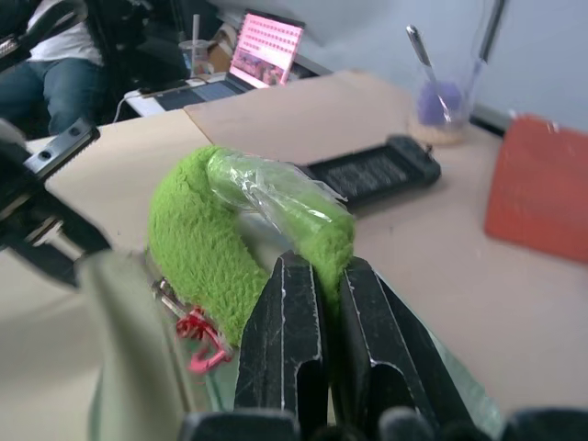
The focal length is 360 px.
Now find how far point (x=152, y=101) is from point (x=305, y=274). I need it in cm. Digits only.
111.7
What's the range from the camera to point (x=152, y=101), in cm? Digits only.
105.4
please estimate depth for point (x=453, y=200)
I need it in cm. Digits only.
45.2
